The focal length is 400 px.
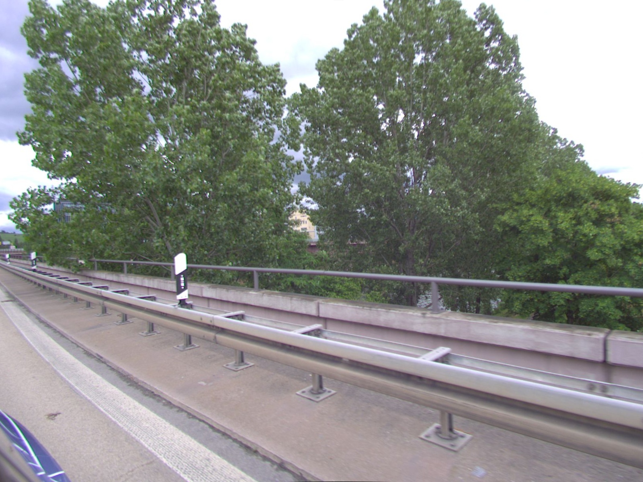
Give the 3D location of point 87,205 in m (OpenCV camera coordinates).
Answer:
(-9.96, -1.46, 17.67)

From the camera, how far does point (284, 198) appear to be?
15.8 metres

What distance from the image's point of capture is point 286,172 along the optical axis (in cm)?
1649

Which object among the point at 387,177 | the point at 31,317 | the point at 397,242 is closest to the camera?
the point at 31,317

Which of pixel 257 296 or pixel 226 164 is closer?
pixel 226 164

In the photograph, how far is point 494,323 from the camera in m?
47.0

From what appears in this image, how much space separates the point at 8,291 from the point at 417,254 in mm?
21267

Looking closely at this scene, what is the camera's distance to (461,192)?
20636 millimetres

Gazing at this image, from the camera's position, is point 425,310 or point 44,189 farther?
point 425,310

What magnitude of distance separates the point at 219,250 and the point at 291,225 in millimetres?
8405

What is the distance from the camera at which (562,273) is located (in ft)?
59.4

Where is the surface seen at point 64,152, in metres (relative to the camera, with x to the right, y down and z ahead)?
(-7.61, -2.56, 12.32)

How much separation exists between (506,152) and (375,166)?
7044 mm

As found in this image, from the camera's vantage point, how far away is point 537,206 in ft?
66.2

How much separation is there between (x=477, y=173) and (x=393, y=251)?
8011 millimetres

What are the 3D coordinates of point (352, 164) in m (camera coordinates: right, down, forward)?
(1.72, -4.06, 21.84)

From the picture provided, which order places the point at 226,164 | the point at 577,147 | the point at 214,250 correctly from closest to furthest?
the point at 214,250
the point at 226,164
the point at 577,147

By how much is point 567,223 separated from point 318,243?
14.9 m

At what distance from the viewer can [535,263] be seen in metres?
21.1

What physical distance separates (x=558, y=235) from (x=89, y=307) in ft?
65.5

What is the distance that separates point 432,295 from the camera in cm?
2634

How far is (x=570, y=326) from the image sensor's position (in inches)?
800

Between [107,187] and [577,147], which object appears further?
[577,147]
